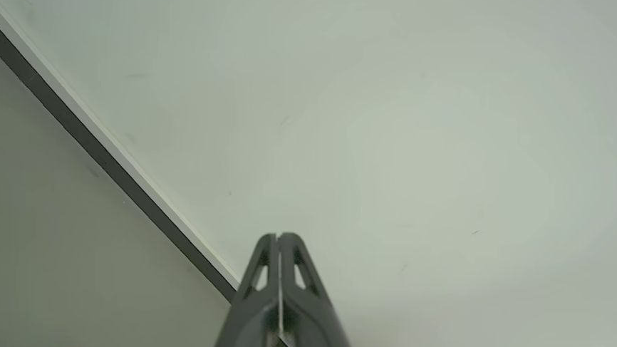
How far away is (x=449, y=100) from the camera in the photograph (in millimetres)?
628

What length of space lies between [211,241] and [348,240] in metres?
0.31

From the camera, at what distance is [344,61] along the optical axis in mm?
597

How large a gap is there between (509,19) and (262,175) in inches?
18.62

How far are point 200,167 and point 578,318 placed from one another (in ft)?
3.18

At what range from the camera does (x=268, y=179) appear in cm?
69.6

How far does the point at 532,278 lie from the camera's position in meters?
0.81

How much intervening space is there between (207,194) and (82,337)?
34.6cm

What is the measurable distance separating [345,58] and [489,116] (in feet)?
0.89

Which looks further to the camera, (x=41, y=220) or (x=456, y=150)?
(x=456, y=150)

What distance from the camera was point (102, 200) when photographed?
64.5cm

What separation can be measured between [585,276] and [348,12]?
77.5 centimetres

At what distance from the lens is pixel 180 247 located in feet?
2.55

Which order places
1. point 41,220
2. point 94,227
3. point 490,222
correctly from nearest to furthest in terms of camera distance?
point 41,220
point 94,227
point 490,222

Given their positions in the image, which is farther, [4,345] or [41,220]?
[41,220]

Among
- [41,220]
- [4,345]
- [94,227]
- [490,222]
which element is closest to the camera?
[4,345]

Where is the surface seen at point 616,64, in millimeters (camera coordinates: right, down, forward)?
(491, -173, 604)

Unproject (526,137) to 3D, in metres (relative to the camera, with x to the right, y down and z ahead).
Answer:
(0.385, -0.061, 0.659)

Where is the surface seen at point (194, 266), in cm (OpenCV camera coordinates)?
(-27.8, 22.5, 80.4)

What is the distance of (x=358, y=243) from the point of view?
0.77 meters

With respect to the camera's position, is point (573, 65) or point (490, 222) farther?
point (490, 222)

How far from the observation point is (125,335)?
0.55m

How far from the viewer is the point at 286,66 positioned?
0.60 metres
